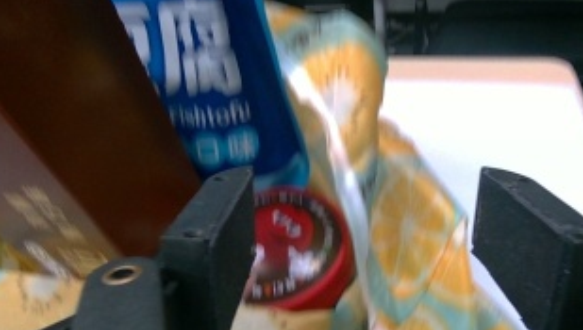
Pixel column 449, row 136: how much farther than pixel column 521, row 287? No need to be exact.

Roughly 24 cm.

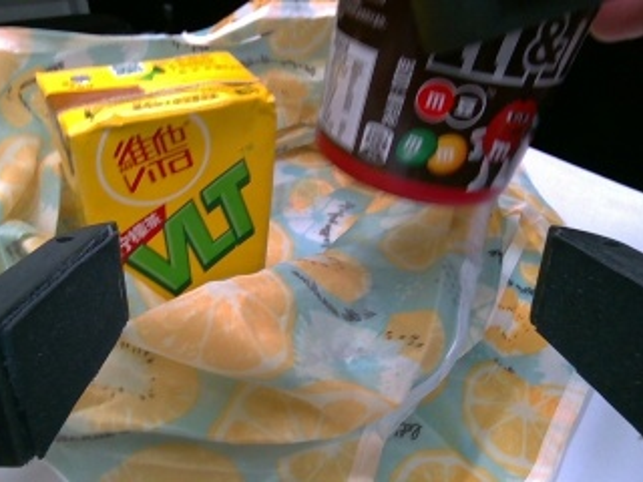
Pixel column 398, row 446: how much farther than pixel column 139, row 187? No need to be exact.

Roughly 3 cm.

